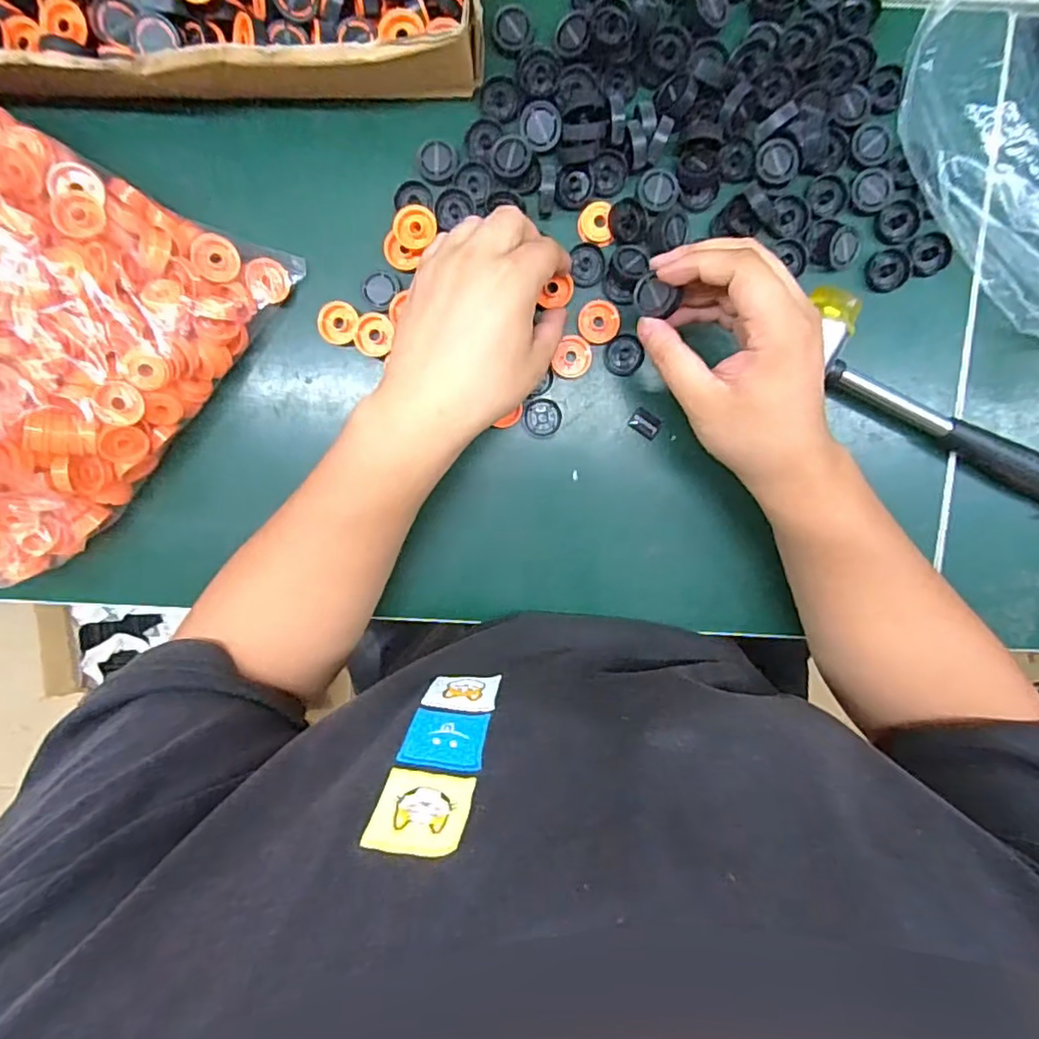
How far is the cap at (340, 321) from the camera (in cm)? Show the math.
Endpoints: (338, 300), (338, 346)
Actual size ≈ 2.9 cm
Apparent size = 346 - 300 = 46 px
Focal length ≈ 590 px
Depth = focal length * actual size / apparent size = 590 * 2.9 / 46 = 37.2 cm
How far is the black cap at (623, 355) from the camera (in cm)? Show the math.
Endpoints: (624, 333), (624, 377)
Actual size ≈ 2.8 cm
Apparent size = 377 - 333 = 44 px
Depth = focal length * actual size / apparent size = 590 * 2.8 / 44 = 37.5 cm
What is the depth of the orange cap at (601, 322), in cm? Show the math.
Endpoints: (598, 299), (598, 345)
Actual size ≈ 2.9 cm
Apparent size = 345 - 299 = 46 px
Depth = focal length * actual size / apparent size = 590 * 2.9 / 46 = 37.2 cm
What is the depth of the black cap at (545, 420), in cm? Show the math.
Endpoints: (542, 398), (542, 438)
Actual size ≈ 2.7 cm
Apparent size = 438 - 398 = 40 px
Depth = focal length * actual size / apparent size = 590 * 2.7 / 40 = 39.8 cm
